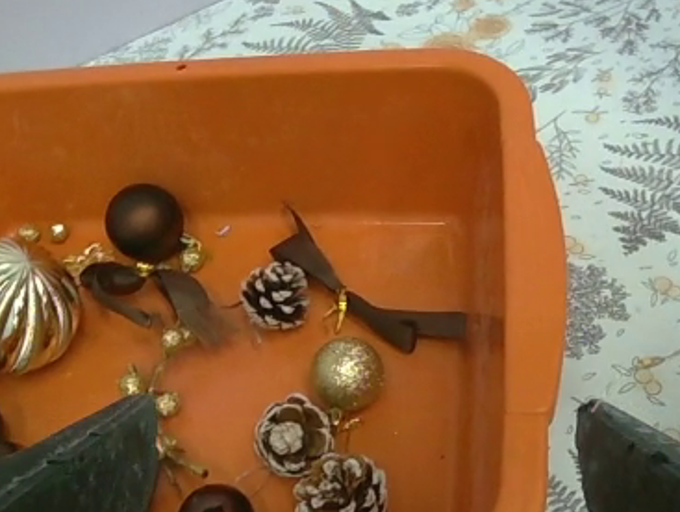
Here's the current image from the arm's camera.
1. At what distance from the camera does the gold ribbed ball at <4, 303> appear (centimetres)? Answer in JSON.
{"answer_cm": 38.6}
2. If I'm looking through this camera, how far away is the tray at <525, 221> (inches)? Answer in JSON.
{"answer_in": 12.1}
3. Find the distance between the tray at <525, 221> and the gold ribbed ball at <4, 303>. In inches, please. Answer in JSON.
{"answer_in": 10.6}
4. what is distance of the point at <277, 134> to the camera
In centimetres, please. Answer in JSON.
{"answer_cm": 42.7}
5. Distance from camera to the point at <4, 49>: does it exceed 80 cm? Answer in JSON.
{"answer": false}
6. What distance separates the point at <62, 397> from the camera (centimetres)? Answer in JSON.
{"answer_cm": 41.1}
